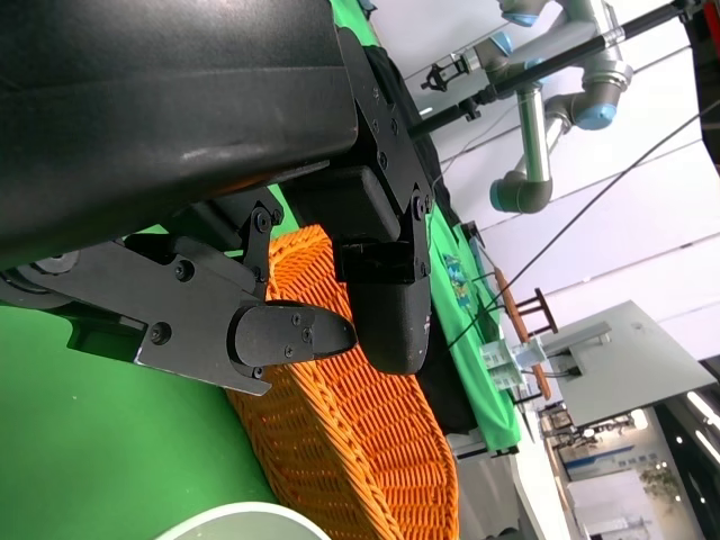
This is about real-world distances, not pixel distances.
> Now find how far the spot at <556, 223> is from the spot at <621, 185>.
1 foot
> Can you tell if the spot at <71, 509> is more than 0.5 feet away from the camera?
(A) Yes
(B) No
A
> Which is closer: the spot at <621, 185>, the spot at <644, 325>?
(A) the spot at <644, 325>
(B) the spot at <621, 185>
A
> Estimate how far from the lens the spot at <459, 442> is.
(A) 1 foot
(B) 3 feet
B
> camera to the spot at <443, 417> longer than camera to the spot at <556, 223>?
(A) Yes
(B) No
B
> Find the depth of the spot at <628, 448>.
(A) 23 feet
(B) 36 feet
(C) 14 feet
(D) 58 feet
C
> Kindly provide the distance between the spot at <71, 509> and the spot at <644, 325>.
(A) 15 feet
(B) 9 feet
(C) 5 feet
C
